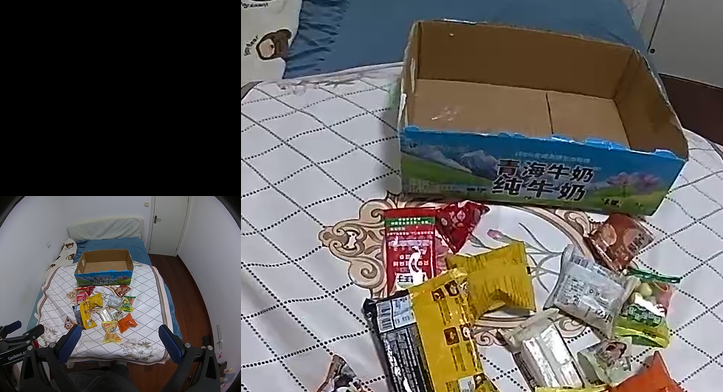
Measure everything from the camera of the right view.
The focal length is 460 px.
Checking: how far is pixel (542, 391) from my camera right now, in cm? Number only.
39.6
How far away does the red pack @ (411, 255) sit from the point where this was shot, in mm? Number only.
462
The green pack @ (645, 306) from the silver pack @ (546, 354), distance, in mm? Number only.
126
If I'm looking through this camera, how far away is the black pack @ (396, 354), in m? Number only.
0.405
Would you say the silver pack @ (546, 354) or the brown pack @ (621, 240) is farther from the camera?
brown pack
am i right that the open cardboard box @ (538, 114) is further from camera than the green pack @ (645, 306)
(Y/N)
Y
